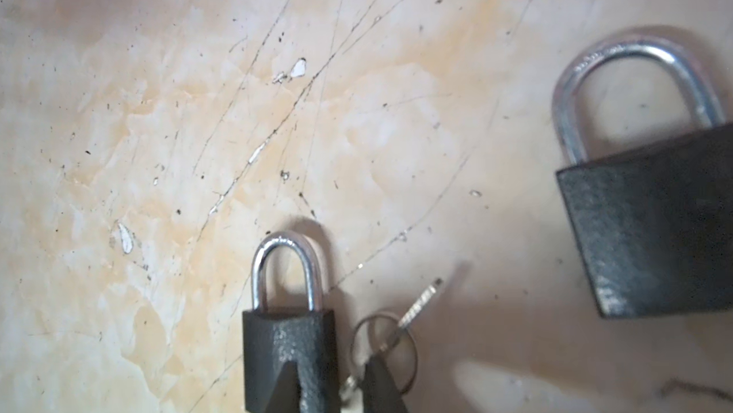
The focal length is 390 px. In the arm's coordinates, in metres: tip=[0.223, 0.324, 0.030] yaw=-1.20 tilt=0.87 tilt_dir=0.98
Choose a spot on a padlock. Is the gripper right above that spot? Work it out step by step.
Padlock: pixel (690, 234)
Where the gripper would land: (362, 366)
Offset right in the picture ~ 0.073 m
Offset up in the picture ~ 0.033 m
Picture right, in the arm's axes = (cos(yaw), sin(yaw)) = (cos(-1.20), sin(-1.20)) = (0.362, -0.932)
Picture up, in the arm's axes = (-sin(yaw), cos(yaw)) = (0.932, 0.362)
Move = offset right * picture right + offset up * picture up = 0.073 * (0.362, -0.932) + 0.033 * (0.932, 0.362) = (0.057, -0.056) m
Target = tip + move = (0.223, 0.324) + (0.057, -0.056) = (0.280, 0.268) m
Distance to move = sqrt(0.057**2 + (-0.056)**2) = 0.080 m
Lined up (within 0.02 m)? 0.080 >= 0.02, so no
